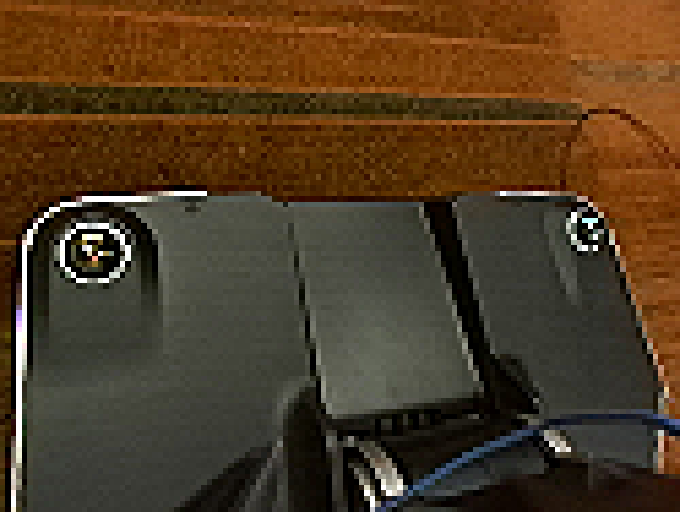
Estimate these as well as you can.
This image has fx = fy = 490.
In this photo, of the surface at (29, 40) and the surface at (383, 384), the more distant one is the surface at (29, 40).
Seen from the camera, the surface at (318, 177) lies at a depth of 832 millimetres.
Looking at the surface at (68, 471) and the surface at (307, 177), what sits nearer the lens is the surface at (68, 471).
